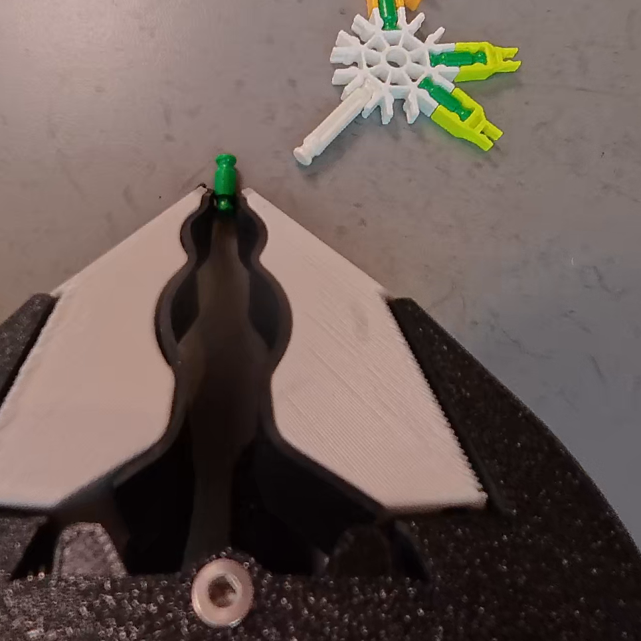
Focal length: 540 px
From the camera's point of view, is the green rod at (224, 176) or point (159, 484) farther away? Tell me briefly.

Probably the green rod at (224, 176).

